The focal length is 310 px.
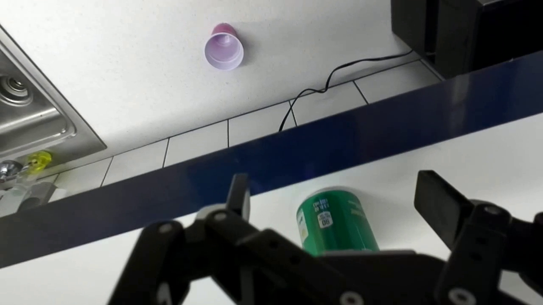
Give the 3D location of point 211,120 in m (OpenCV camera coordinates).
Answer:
(-0.200, -0.105, 0.992)

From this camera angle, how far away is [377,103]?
0.299m

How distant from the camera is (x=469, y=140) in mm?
247

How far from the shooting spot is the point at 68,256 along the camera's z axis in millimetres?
280

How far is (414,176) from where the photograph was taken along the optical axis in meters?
0.263

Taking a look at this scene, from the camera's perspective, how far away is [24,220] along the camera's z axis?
0.324 meters

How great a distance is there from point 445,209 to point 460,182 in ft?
0.551

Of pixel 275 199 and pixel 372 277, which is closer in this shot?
pixel 372 277

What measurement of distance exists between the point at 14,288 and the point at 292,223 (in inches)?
10.91

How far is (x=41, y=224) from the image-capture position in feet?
1.016

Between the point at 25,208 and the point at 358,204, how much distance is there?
2.697 feet

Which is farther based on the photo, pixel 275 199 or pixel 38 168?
pixel 38 168

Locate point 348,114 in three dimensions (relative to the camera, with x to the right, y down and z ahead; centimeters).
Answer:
(7.2, -3.7, 29.9)

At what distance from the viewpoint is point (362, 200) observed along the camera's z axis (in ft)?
0.905

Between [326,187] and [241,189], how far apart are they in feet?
0.445

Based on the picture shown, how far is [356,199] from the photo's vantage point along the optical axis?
26.4cm

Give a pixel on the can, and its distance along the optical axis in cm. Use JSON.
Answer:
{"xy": [337, 220], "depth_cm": 23.2}

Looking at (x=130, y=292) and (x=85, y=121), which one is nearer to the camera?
(x=130, y=292)
